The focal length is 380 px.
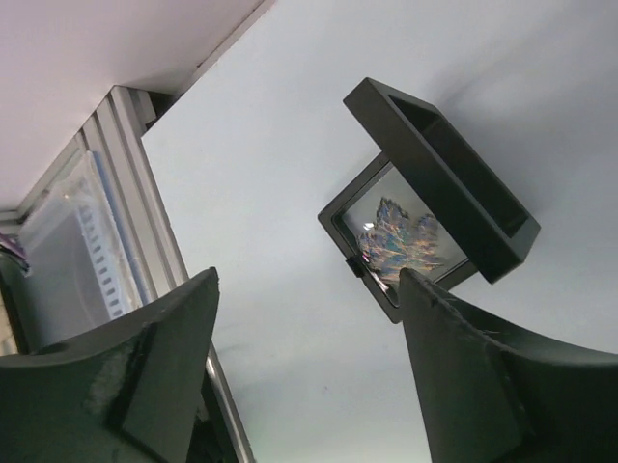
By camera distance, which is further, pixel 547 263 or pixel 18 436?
pixel 547 263

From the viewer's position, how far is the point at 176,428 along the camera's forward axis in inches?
4.04

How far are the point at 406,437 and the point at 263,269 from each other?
5.20 inches

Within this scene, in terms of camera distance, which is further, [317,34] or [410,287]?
[317,34]

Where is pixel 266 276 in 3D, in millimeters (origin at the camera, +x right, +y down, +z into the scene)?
(-31, 28, 254)

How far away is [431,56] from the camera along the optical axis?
17.5 centimetres

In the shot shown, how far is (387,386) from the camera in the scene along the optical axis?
212 millimetres

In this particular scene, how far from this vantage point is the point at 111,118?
0.325 meters

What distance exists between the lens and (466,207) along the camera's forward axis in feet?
0.338

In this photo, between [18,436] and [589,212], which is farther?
[589,212]

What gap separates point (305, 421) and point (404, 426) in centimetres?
7.2

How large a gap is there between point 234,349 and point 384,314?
0.131 meters

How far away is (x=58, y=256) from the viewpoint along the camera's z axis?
0.422m

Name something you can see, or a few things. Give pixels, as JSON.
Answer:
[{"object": "open black hinged box", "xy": [425, 212]}]

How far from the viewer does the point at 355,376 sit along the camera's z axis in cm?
22.4

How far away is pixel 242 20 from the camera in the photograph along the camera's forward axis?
24.9cm

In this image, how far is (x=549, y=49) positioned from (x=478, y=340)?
132 mm

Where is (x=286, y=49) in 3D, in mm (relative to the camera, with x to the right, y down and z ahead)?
(-15, -109, 220)
